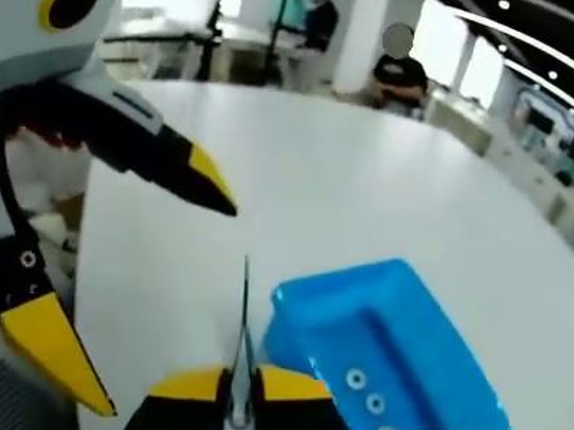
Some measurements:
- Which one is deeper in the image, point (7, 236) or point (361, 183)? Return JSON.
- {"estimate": "point (361, 183)"}
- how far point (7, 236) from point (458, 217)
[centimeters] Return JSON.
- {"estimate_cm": 55.3}
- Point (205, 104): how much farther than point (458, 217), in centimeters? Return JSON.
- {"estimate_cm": 7.0}
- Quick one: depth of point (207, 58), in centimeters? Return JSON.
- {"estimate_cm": 77.9}
